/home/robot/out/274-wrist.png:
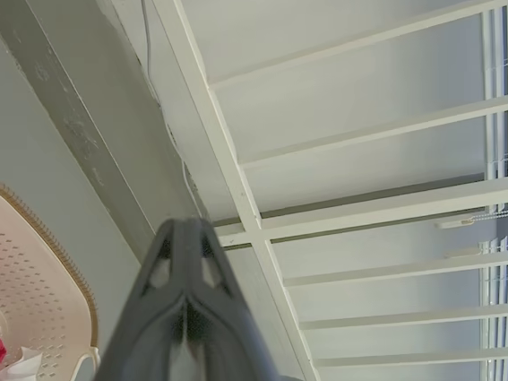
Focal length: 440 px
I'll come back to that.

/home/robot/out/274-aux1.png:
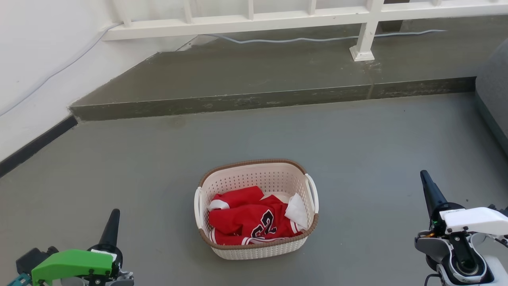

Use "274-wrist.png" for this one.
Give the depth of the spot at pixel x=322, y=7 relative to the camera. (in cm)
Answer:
102.0 centimetres
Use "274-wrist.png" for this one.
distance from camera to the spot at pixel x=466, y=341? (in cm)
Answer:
135.8 centimetres
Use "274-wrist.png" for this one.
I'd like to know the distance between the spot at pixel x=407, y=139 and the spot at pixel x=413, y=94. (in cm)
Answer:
10.5 centimetres
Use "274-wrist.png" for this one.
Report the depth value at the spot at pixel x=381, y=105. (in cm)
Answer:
111.8 centimetres
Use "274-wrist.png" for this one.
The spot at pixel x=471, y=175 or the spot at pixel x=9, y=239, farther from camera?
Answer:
the spot at pixel x=471, y=175
